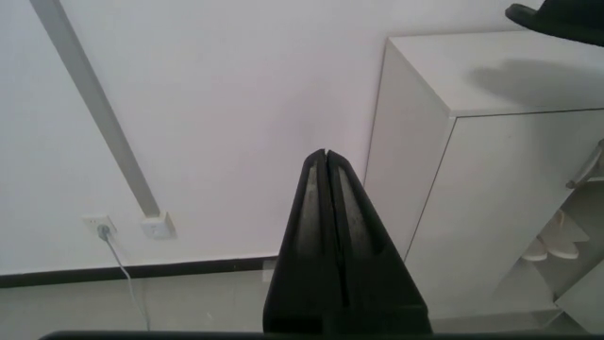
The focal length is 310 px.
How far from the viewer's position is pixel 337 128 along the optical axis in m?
0.687

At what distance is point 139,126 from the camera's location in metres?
0.645

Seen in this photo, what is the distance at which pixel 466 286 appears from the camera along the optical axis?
66.1cm

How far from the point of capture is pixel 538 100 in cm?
36.0

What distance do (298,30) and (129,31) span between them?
29.0cm

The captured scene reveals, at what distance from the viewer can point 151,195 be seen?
2.543 feet

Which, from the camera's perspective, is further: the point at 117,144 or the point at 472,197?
the point at 117,144

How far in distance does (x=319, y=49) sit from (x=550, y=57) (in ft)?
1.183

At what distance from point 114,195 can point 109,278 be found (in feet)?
1.329

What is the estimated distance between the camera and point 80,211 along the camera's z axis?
0.802 metres

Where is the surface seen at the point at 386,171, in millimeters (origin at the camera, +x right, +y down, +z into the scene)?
(169, -5, 617)

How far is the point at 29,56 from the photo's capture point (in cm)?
54.1

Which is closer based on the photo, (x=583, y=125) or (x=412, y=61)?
(x=583, y=125)

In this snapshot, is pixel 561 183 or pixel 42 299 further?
pixel 42 299

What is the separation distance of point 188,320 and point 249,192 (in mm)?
463

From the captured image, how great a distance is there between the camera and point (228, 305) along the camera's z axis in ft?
3.122

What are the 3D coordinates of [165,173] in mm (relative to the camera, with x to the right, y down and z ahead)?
(-322, -1, 733)

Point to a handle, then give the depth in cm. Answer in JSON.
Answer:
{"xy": [584, 170], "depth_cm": 43.8}
